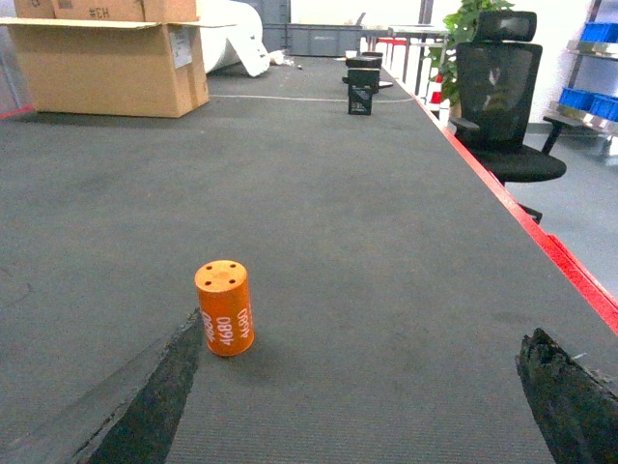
- How far into the scene is the orange cap seen at (224, 307), counting from the camera?
- Approximately 13.0in.
- How far into the scene is point (164, 192), counting from the camera?
- Approximately 27.2in.
- How far into the scene is point (448, 354), counting from the camera?
- Approximately 14.7in.
- How far into the scene is point (42, 278), counting from the camera?
- Approximately 18.1in.
- How far into the scene is point (524, 315), counting from the camera?
- Approximately 16.8in.
